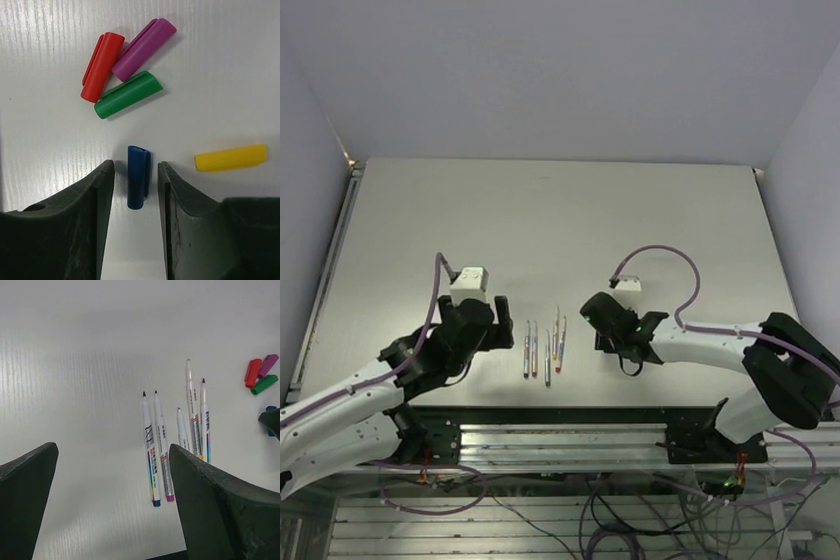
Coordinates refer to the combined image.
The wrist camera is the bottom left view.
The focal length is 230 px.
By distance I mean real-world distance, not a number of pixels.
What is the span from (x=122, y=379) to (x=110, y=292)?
0.111 m

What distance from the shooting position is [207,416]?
0.293 metres

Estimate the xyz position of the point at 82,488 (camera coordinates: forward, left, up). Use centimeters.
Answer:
(24.6, 6.3, -7.5)

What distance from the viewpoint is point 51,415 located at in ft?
0.802

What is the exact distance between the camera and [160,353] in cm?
29.1

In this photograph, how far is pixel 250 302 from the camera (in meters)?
0.342

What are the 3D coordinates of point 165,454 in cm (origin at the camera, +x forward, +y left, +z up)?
(27.4, -3.0, -4.1)

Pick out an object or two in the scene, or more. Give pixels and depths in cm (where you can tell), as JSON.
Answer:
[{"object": "blue cap", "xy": [270, 408]}, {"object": "magenta-ended pen", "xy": [162, 447], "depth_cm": 27.4}, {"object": "blue-ended pen", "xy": [149, 449], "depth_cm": 27.1}]

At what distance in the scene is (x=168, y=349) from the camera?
11.60 inches

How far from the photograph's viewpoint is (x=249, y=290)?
344 millimetres

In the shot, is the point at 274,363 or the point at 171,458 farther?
the point at 274,363

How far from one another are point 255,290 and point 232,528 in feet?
1.261

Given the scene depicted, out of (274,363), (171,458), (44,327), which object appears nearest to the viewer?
(171,458)

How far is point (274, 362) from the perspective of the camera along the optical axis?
33.3 cm

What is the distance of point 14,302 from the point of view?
245 millimetres

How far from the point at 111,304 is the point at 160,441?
0.178 m

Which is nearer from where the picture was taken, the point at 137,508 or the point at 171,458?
the point at 171,458
